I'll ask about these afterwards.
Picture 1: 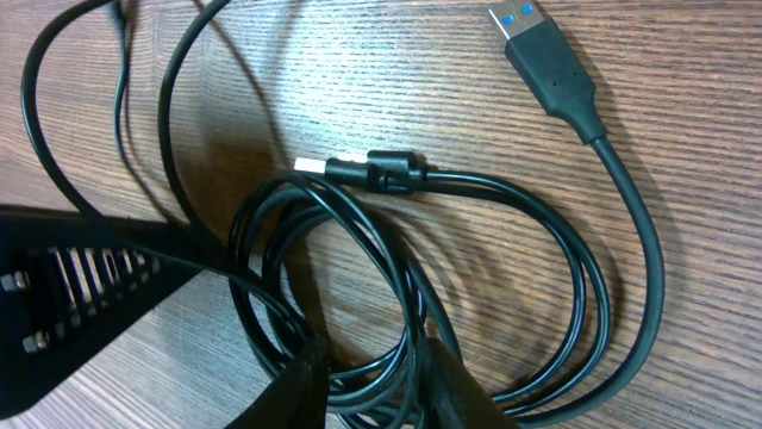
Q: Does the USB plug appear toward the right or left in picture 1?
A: right
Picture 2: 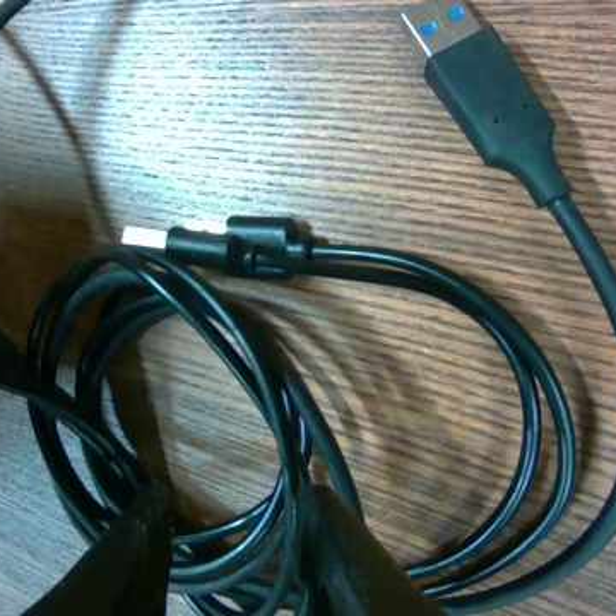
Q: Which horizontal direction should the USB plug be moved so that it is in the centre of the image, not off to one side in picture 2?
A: left
